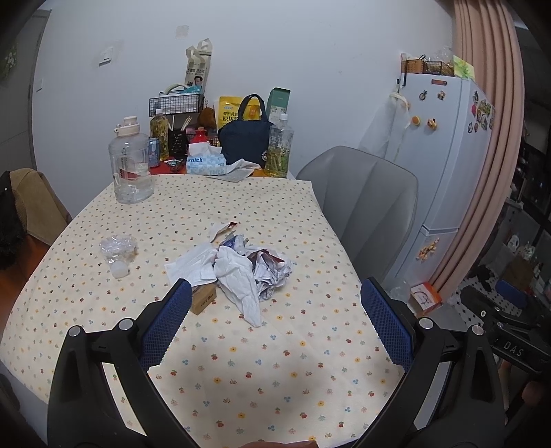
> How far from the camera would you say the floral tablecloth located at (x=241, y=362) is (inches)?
Estimated at 8.2 inches.
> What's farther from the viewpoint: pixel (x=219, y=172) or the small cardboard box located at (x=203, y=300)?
Pixel (x=219, y=172) is the more distant one.
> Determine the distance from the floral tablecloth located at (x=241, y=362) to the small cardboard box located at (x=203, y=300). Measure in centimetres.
Approximately 9.7 centimetres.
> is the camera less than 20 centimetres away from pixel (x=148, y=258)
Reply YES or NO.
NO.
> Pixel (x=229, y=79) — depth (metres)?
It's about 0.886 metres away.
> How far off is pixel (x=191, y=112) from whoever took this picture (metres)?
Pixel (x=191, y=112) sits about 0.838 metres away.
